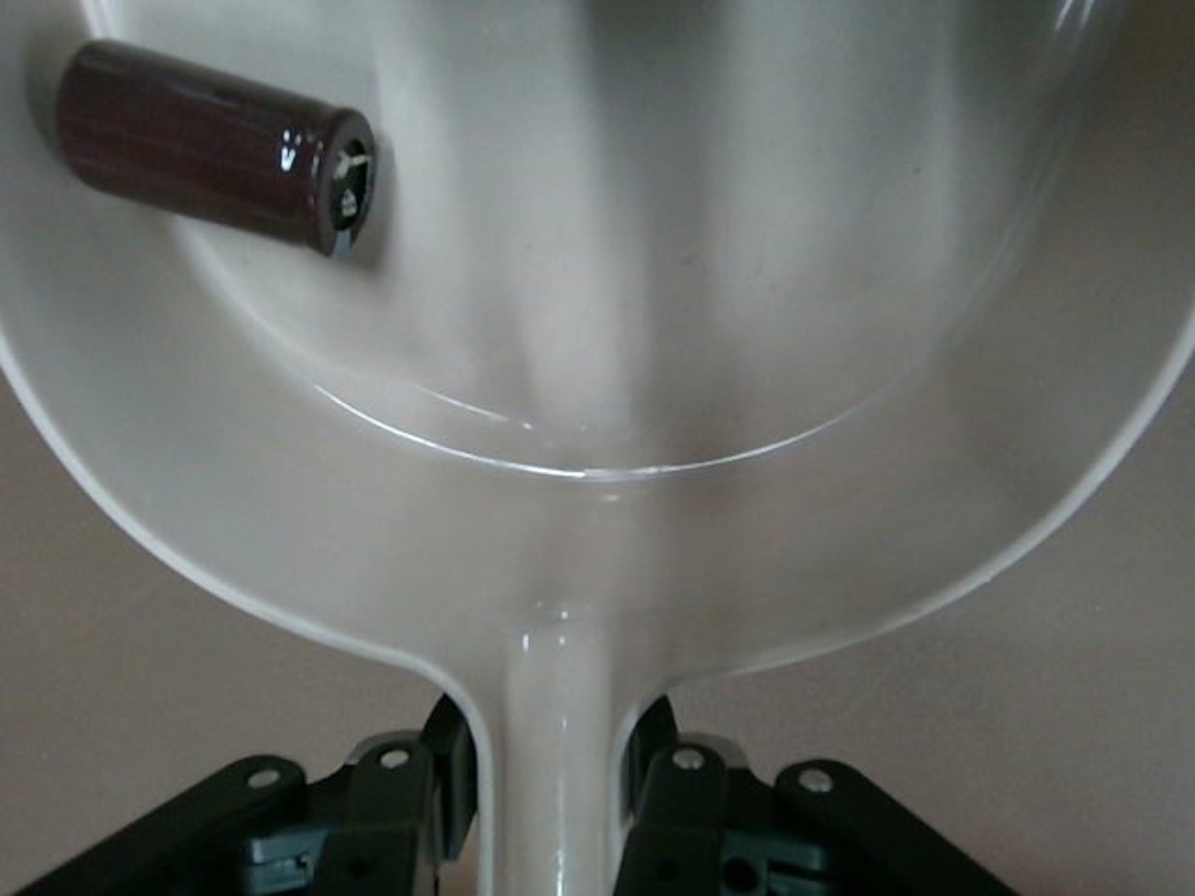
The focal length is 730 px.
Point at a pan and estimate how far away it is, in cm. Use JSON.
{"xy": [652, 280], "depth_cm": 16.1}
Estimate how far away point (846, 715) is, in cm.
22.7
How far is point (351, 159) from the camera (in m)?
0.140
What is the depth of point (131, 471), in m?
0.122
